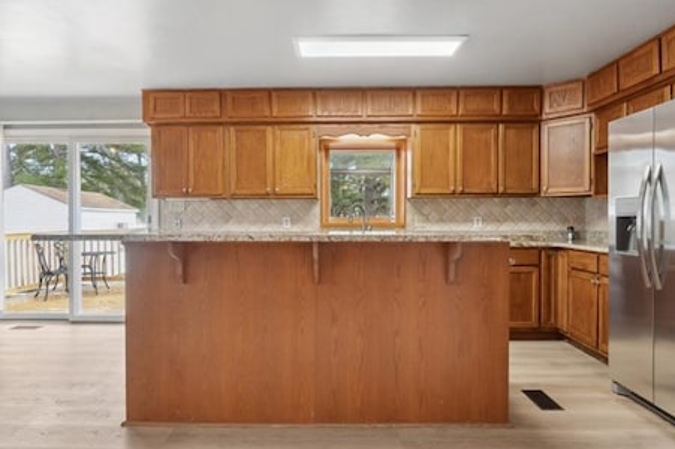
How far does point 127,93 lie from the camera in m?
5.27

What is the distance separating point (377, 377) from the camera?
287 centimetres

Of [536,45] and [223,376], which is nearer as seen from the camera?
[223,376]

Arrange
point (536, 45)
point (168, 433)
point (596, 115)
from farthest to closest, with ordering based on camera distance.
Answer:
point (596, 115) > point (536, 45) > point (168, 433)

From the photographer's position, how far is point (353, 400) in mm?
2872

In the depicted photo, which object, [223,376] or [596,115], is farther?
[596,115]

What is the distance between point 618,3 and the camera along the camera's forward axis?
297 centimetres

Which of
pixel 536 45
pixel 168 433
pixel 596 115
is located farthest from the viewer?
pixel 596 115

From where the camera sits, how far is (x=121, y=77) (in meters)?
4.56

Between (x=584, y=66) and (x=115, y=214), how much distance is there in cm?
496

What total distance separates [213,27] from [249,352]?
2.12 metres

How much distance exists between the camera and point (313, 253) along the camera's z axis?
9.25 ft

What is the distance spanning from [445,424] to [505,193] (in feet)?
9.26

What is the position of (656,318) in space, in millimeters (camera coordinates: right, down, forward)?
(1823, 535, 2862)

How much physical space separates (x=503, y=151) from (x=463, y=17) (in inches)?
83.6

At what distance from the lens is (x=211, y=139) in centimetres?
506

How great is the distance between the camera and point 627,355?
316 centimetres

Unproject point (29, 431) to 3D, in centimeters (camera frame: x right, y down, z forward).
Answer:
(-171, 115, 277)

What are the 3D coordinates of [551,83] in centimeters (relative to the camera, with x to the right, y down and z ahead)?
(206, -136, 479)

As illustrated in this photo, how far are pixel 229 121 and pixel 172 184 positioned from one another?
870 mm

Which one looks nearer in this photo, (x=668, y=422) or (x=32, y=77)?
(x=668, y=422)

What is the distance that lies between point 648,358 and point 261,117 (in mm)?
3793

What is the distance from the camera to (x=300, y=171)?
5050 millimetres
